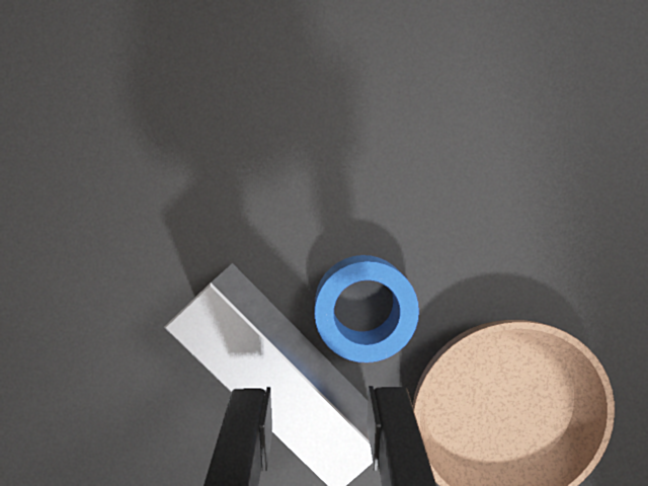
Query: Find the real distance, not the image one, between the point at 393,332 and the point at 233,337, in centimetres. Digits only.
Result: 7.6
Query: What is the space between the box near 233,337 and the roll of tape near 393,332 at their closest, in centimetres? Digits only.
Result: 1.0
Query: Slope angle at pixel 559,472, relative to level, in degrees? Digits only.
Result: 71
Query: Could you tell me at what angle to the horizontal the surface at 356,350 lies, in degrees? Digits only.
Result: 0
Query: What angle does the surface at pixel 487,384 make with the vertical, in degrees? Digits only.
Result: 90
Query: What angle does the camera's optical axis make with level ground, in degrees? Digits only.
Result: 82
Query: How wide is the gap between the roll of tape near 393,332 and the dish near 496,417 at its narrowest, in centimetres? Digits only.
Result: 1.7
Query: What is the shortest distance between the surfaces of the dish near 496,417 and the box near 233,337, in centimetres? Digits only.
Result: 1.9
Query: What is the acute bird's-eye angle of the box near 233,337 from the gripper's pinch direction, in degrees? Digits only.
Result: 47
